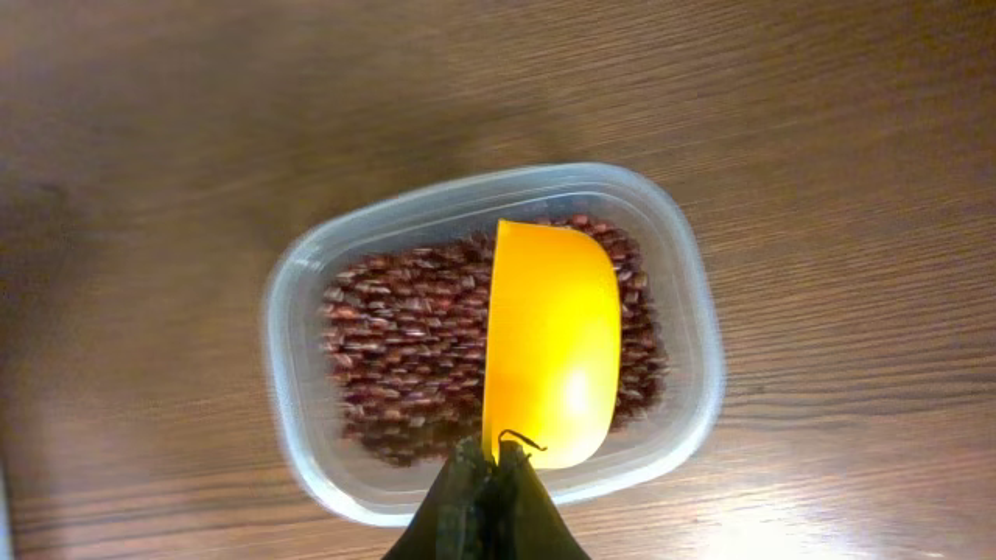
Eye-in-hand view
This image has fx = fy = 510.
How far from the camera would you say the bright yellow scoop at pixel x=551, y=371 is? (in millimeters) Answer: 105 millimeters
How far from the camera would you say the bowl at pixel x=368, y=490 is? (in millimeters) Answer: 187 millimeters
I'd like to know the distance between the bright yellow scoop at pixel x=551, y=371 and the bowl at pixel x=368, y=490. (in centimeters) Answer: 11.7 centimeters
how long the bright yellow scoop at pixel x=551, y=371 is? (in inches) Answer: 2.2 inches
